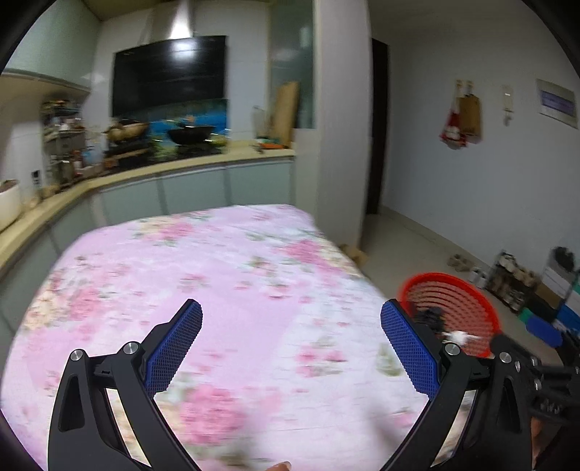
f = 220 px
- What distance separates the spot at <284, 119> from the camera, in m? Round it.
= 1.15
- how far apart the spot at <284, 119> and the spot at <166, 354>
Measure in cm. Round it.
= 131
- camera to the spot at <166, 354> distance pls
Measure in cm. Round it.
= 7
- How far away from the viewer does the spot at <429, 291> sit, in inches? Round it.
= 14
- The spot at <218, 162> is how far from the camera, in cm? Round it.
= 106
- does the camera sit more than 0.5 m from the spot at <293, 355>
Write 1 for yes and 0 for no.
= 0
